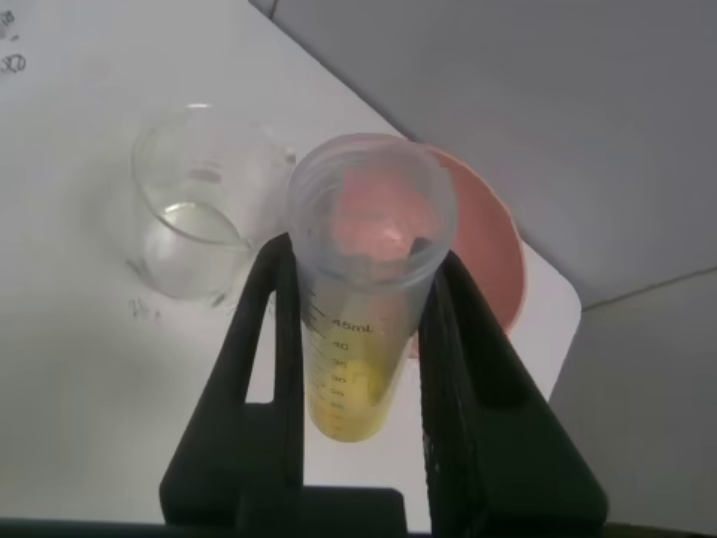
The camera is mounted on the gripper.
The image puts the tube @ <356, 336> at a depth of 11.3cm.
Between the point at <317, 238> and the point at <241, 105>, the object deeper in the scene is the point at <241, 105>.
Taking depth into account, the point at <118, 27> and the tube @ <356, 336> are 37.3cm apart.
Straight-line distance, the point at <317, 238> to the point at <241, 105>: 32.2cm.
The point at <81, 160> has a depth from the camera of 31.5cm.
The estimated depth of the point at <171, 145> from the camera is 27.1cm.
